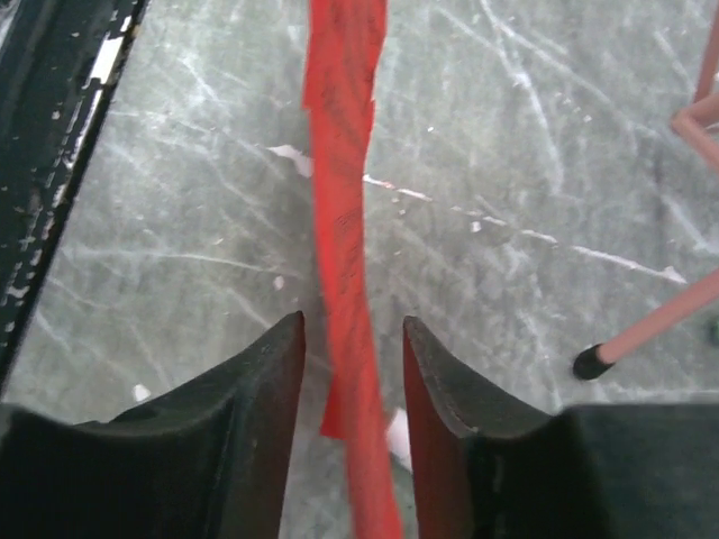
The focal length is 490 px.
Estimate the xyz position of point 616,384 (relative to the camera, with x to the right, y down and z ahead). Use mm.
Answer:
(189, 85, 353)

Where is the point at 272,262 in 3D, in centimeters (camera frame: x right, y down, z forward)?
(-5.6, -0.5, 31.9)

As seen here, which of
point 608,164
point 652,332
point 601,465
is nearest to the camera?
point 601,465

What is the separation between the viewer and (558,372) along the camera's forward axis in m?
0.35

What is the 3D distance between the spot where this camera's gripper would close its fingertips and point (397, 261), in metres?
0.19

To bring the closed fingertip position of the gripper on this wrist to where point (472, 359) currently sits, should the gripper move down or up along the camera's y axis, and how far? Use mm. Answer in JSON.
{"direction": "down", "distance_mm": 44}

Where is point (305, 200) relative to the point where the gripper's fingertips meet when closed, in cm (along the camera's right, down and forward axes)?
(-3.3, -6.4, 17.7)

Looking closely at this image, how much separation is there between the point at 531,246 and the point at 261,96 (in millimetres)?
217

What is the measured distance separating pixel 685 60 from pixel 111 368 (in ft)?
1.60

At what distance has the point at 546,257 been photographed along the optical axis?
1.155 ft

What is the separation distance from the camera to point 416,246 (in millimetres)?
336

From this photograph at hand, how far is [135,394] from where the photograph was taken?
0.977 ft

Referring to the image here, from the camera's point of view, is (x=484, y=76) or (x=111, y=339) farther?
(x=484, y=76)

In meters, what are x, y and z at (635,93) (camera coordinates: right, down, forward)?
(0.219, -0.139, 0.378)

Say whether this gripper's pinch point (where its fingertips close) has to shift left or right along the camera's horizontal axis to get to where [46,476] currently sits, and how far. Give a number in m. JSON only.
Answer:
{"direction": "left", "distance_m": 0.020}

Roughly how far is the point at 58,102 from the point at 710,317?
48.7 centimetres

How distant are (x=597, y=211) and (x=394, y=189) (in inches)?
6.19

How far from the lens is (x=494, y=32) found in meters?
0.36

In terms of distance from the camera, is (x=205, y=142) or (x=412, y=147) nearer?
(x=205, y=142)

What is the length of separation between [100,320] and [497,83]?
0.32 meters

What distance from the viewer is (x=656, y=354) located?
1.184ft

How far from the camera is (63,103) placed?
305mm

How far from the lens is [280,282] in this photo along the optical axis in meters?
0.32

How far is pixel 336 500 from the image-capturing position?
0.31 metres

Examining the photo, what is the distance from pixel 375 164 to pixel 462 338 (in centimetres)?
13.4

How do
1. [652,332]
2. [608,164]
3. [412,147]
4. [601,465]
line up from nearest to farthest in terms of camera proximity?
[601,465]
[652,332]
[412,147]
[608,164]

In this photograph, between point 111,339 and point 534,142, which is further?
point 534,142
